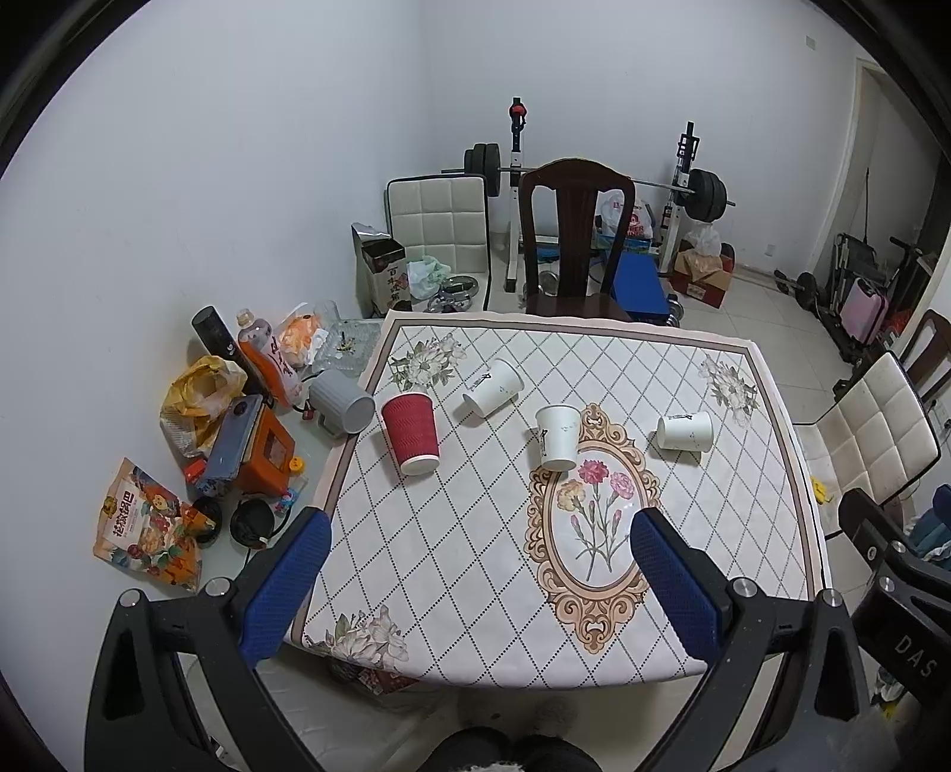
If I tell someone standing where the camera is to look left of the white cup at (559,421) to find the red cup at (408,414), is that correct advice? yes
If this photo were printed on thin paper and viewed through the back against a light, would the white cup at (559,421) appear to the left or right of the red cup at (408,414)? left
